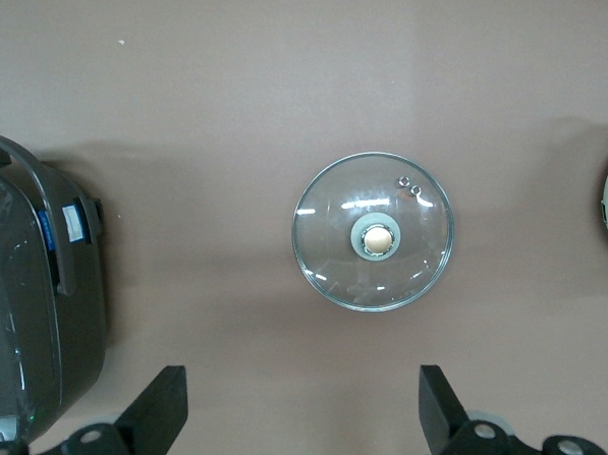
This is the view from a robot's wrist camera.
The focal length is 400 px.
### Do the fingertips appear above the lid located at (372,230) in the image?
nope

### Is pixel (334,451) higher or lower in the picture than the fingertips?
lower

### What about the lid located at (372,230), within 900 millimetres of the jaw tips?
yep

